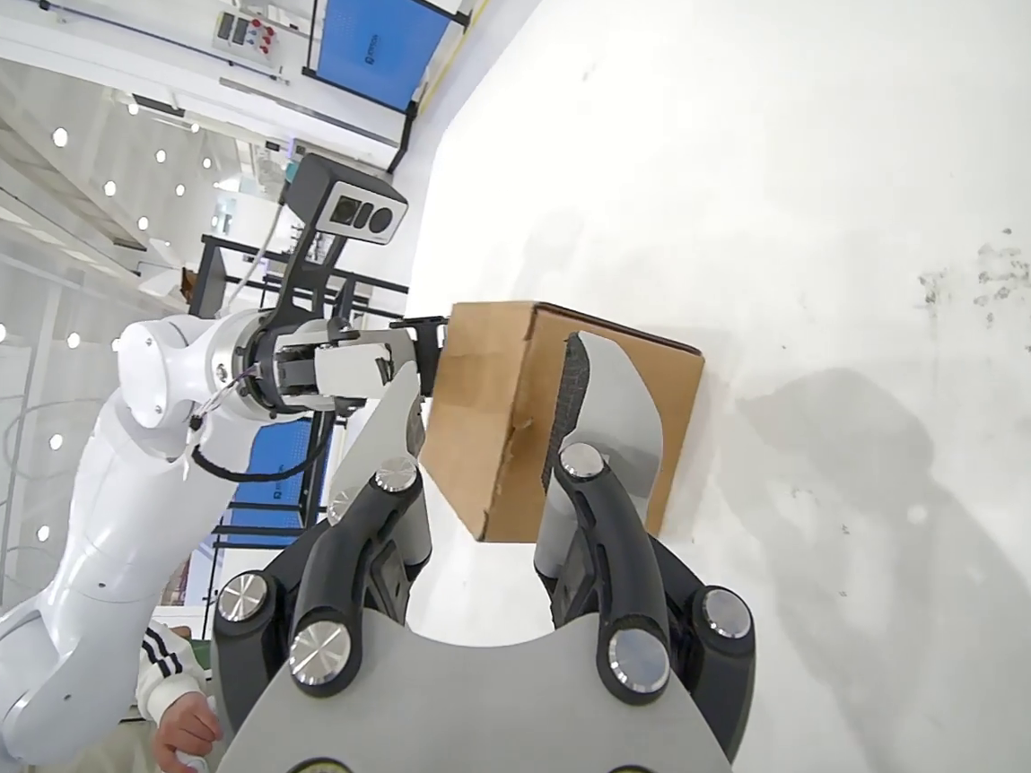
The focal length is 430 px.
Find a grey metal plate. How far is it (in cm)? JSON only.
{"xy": [461, 746], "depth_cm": 5.0}
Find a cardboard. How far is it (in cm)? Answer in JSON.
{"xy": [502, 361], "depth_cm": 15.9}
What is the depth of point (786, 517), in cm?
13.2
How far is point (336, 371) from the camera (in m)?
0.196
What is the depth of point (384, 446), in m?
0.100
